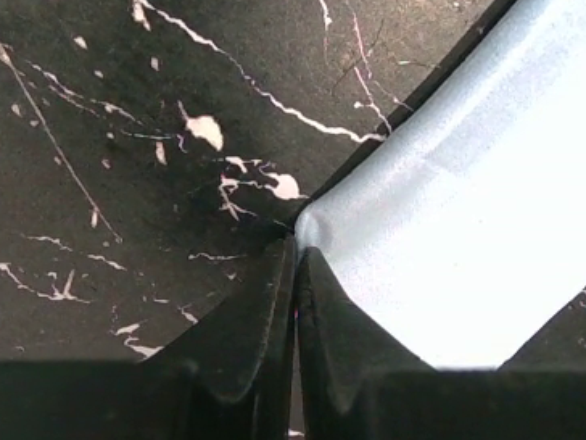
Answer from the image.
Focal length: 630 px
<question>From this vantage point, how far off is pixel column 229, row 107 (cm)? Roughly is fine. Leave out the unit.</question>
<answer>13</answer>
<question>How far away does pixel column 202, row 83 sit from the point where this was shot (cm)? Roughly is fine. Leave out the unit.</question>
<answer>13</answer>
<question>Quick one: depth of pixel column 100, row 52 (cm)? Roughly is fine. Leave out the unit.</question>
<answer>12</answer>
